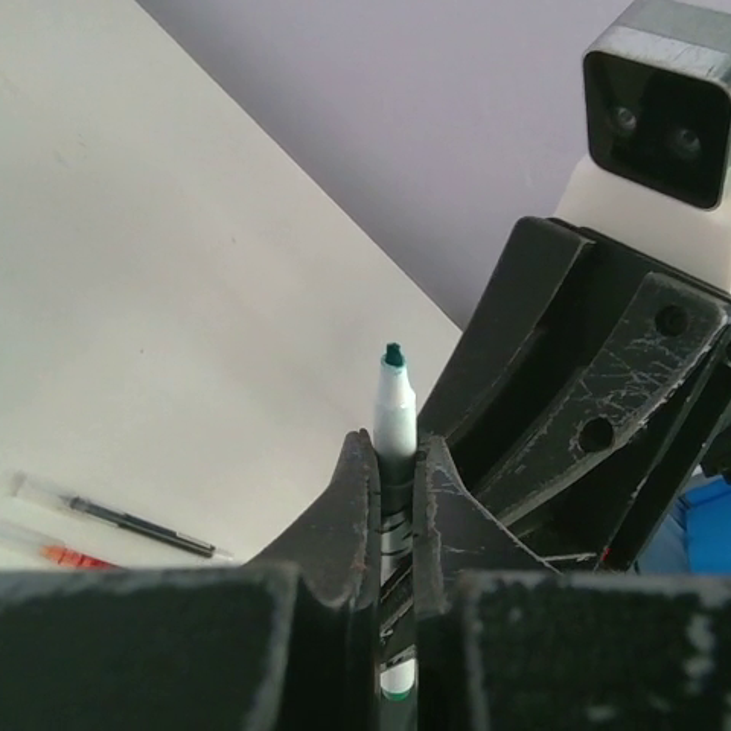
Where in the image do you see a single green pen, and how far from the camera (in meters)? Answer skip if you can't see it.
(395, 399), 0.120 m

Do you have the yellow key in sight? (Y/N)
N

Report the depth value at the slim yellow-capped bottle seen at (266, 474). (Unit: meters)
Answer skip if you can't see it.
skip

